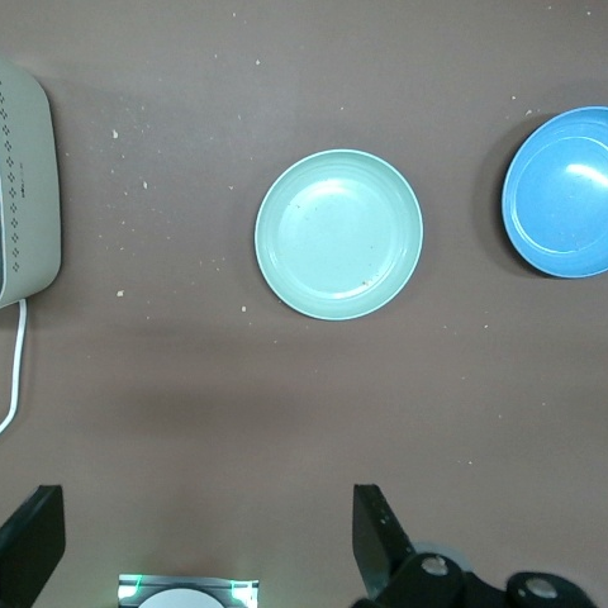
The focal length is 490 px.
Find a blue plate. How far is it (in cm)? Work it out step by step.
Pixel: (573, 184)
Opposite edges: (572, 110), (572, 276)
Size in the image = 276 − 110 = 166 px
Physical size ≈ 19.5 cm
Depth = focal length × physical size / size in the image = 490 × 19.5 / 166 = 57.6 cm
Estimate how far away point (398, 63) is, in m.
0.561
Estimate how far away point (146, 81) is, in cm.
55.2
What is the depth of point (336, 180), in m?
0.577
